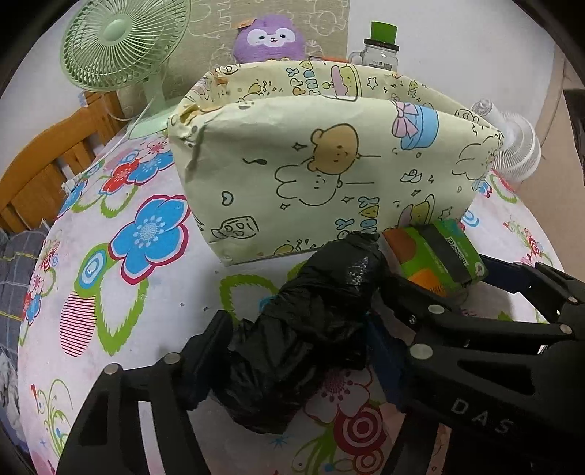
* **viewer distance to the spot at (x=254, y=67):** 147 mm
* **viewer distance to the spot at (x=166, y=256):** 147 mm
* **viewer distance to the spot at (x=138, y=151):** 250 mm
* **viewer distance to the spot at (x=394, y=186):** 104 mm
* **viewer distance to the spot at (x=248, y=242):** 120 mm
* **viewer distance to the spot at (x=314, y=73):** 161 mm
